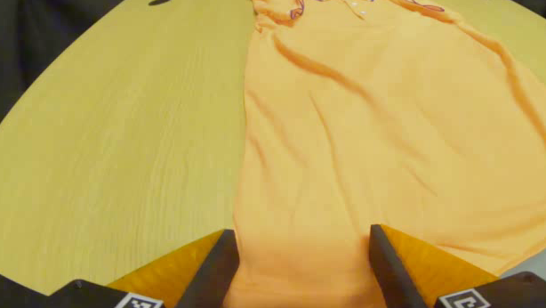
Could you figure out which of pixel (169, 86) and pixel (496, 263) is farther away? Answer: pixel (169, 86)
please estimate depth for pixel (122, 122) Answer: 260 millimeters
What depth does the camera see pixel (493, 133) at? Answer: 205 millimeters
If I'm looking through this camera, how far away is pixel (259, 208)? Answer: 185 millimeters
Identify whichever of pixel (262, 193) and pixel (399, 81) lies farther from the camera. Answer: pixel (399, 81)
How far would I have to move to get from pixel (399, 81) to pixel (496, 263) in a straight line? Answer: 218 millimeters
